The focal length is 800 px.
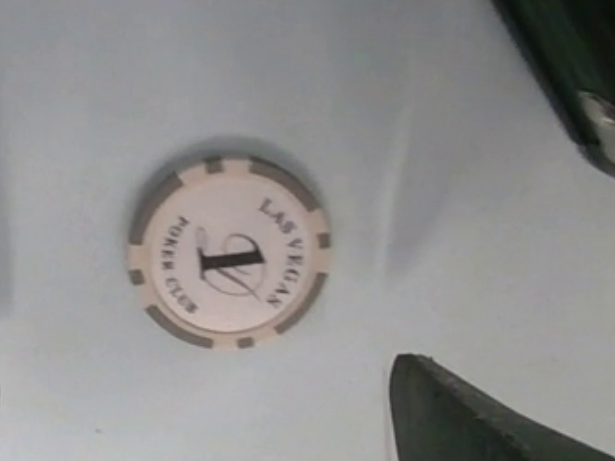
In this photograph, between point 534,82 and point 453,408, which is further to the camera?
point 534,82

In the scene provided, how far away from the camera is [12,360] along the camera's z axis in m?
0.15

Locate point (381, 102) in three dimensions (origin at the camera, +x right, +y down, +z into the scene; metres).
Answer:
(0.013, -0.024, 0.155)

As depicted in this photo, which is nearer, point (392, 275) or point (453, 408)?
point (453, 408)

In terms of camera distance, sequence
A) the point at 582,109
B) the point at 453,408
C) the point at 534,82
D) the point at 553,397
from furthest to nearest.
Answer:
the point at 553,397 → the point at 534,82 → the point at 582,109 → the point at 453,408

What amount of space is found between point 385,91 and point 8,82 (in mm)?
70

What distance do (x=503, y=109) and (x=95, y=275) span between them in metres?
0.09

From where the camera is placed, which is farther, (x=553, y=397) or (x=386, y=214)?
(x=553, y=397)

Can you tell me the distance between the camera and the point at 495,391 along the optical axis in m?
0.18

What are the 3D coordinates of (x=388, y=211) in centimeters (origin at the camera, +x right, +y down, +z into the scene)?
(1.6, -0.4, 16.2)

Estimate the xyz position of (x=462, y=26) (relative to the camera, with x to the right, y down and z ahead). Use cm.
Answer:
(2.8, -3.7, 15.4)

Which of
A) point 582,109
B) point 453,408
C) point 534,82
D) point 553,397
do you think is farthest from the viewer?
point 553,397

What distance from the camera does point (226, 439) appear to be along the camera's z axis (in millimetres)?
171

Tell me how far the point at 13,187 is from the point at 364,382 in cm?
8.4

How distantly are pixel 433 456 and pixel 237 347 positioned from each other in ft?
0.18

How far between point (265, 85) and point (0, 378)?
0.262ft

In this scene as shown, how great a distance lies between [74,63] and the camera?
141 mm

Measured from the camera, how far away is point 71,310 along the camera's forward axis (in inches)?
6.09

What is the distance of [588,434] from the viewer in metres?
0.19

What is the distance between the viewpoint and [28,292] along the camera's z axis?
0.15 m

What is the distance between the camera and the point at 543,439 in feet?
0.34

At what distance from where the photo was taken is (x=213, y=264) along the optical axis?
0.516 ft

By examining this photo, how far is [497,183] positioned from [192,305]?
0.07 meters
